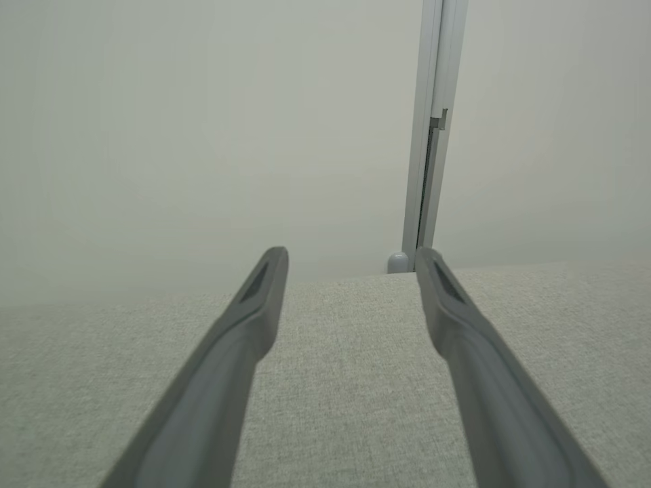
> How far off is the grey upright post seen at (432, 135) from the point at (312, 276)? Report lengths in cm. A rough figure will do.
34 centimetres
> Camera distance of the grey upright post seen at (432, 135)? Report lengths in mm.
550 millimetres
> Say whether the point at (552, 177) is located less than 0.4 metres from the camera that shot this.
no
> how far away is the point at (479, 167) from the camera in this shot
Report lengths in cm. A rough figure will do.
57 centimetres
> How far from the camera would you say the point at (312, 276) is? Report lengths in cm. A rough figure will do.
64 centimetres
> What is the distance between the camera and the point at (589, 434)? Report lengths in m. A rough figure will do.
0.16 metres
